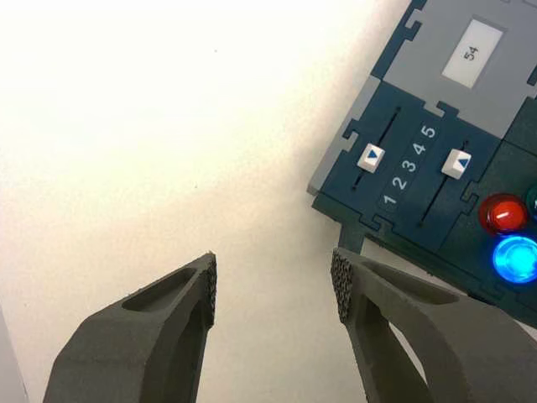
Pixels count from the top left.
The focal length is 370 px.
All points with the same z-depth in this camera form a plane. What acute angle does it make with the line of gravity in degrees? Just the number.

84

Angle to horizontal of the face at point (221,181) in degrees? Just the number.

0

